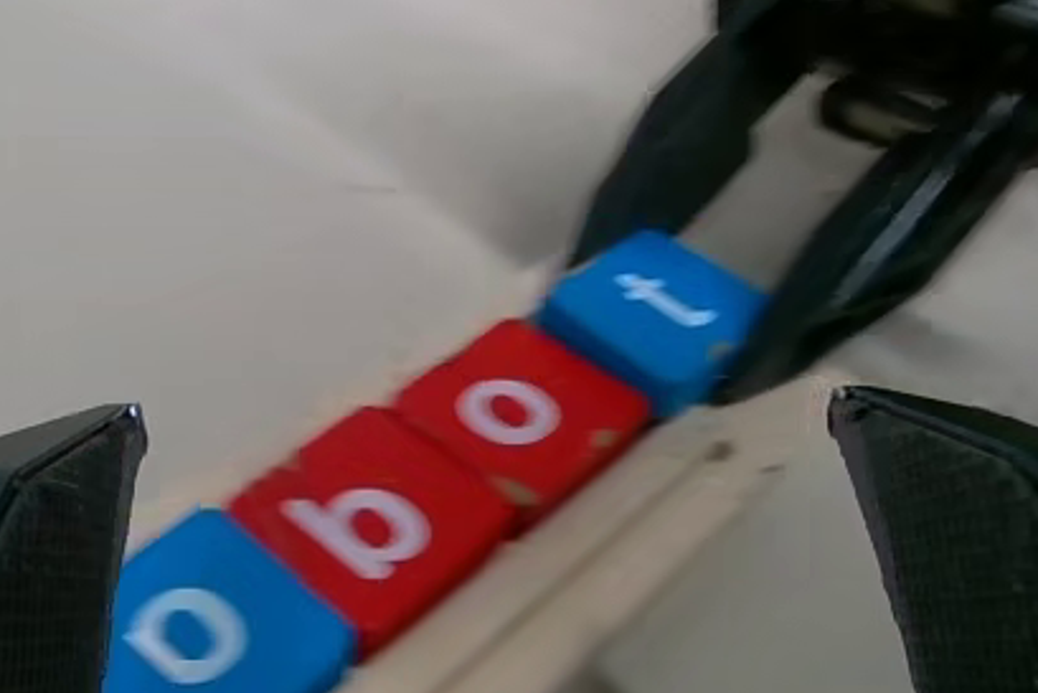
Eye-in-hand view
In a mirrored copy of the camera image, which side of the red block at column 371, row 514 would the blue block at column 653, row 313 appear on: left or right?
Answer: left
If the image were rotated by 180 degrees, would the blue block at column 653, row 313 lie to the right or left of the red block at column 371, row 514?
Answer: left
